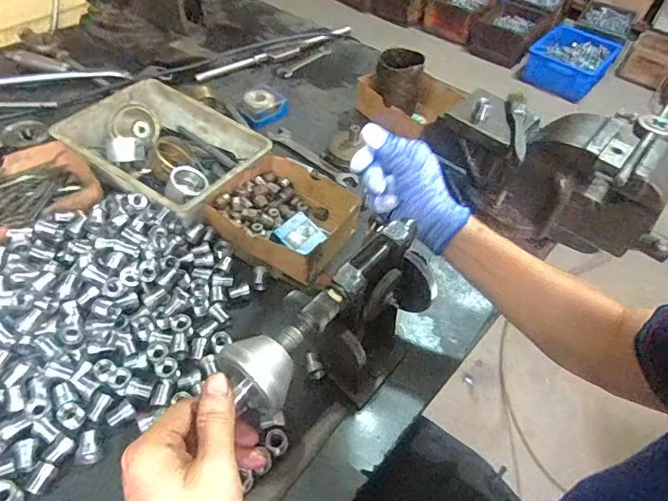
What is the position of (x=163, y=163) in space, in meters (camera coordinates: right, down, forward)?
(-0.218, -0.111, 0.588)

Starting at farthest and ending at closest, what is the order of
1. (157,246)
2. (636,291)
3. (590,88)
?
(590,88), (636,291), (157,246)

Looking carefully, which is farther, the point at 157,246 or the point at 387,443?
the point at 157,246

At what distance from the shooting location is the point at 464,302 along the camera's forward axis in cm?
56.5

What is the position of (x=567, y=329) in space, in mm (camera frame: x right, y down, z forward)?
(219, 74, 432)

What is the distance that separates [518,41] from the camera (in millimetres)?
2350

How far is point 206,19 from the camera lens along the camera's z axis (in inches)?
38.99

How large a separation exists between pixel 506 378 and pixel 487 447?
0.568ft

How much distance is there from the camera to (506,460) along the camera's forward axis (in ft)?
3.38

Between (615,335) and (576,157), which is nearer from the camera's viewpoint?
(615,335)

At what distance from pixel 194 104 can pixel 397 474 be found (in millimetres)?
567

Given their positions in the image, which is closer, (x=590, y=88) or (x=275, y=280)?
(x=275, y=280)

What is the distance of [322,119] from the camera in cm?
80.1

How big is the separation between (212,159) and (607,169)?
501mm

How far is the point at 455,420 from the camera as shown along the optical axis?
109.3 cm

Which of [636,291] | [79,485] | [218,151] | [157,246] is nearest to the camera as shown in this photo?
[79,485]

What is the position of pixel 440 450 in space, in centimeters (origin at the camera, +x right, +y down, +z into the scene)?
(13.2, 24.7, 56.8)

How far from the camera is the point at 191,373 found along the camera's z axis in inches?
17.93

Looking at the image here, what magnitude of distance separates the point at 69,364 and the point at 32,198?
248 millimetres

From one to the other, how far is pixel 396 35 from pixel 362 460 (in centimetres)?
250.5

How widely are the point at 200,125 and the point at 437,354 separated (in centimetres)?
46.3

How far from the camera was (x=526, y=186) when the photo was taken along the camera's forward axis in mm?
612

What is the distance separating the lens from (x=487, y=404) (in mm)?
1117
